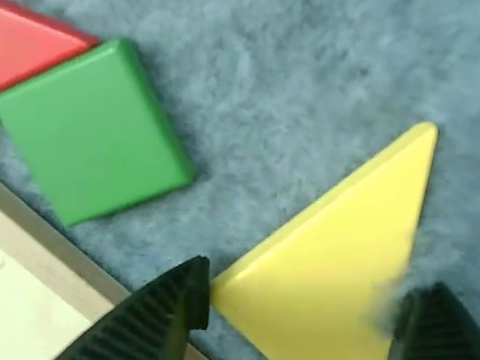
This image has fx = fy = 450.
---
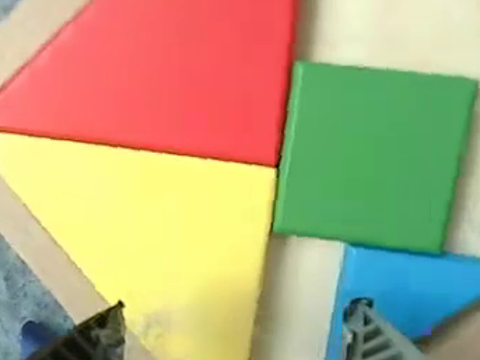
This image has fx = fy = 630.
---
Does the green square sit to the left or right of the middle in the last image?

Right

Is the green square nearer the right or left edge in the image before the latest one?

Left

